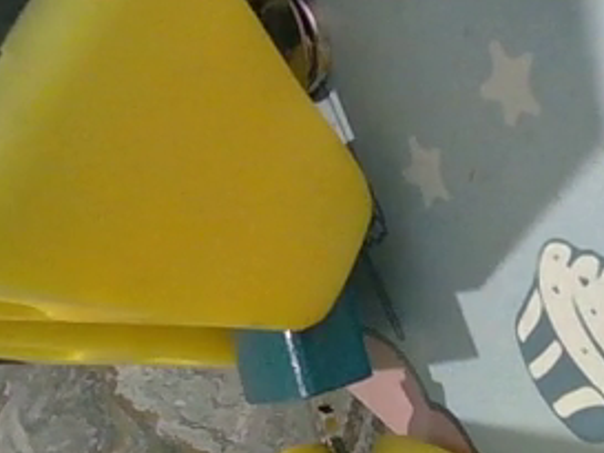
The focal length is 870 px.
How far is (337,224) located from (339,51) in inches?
0.75

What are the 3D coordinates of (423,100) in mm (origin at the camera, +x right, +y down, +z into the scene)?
(11, -12, 79)

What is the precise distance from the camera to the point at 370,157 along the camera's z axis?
0.291 ft

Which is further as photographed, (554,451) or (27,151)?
(554,451)

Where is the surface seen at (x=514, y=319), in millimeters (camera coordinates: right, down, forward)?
(19, 8, 78)

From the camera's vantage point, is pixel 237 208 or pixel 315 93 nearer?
pixel 237 208

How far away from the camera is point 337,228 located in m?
0.080

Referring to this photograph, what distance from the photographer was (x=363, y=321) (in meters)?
0.100

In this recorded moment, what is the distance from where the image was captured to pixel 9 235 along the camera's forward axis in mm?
55

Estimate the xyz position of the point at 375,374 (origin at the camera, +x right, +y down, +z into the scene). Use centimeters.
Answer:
(0.9, 1.7, 10.2)

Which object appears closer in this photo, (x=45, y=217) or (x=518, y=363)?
(x=45, y=217)

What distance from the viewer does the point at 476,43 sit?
70 millimetres

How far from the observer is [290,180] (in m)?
0.074

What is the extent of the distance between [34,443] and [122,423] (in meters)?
0.023

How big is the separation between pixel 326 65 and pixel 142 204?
0.033 metres

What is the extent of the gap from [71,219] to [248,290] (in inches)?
0.75

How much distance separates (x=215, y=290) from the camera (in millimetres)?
70

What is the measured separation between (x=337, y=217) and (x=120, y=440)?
138 mm

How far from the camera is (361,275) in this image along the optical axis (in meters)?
0.097

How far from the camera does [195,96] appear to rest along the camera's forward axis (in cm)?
6.5

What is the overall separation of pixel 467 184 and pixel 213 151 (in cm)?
2.4
